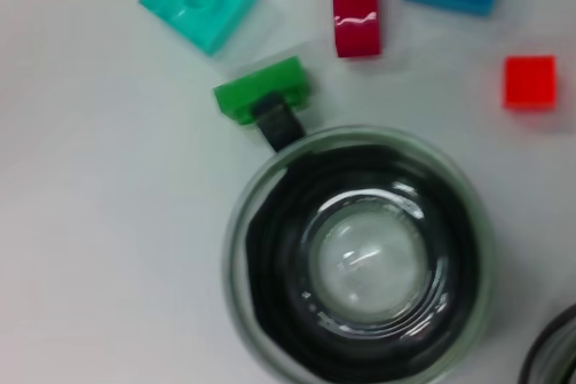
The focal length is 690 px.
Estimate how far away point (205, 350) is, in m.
0.235
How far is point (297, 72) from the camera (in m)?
0.234
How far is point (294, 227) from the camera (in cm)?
22.0
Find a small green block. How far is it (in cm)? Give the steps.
Pixel: (285, 78)
Edge pixels: (221, 111), (306, 78)
Size in the image = sqrt((306 - 221)**2 + (111 - 78)**2) = 91 px
Physical size ~ 3.1 cm
Depth = focal length * physical size / size in the image = 690 * 3.1 / 91 = 23.5 cm
